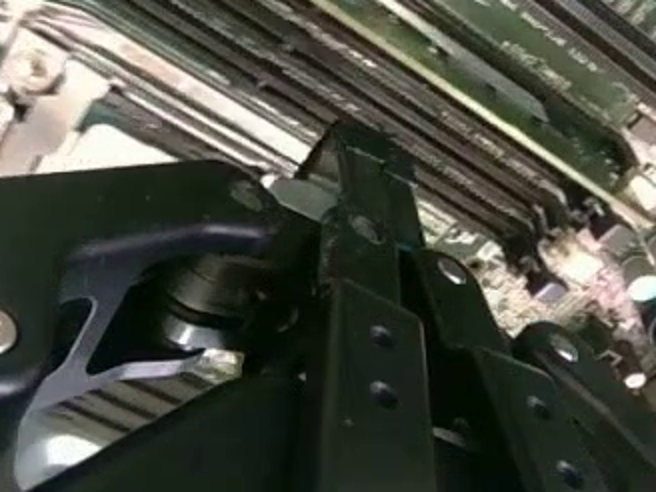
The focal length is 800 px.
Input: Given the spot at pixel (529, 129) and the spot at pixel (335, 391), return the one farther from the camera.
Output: It would be the spot at pixel (529, 129).
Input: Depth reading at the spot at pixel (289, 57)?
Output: I'd estimate 16.7 cm.
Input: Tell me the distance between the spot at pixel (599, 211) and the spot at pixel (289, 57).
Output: I get 7.6 cm.
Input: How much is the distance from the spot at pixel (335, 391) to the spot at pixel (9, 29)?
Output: About 12.3 cm.
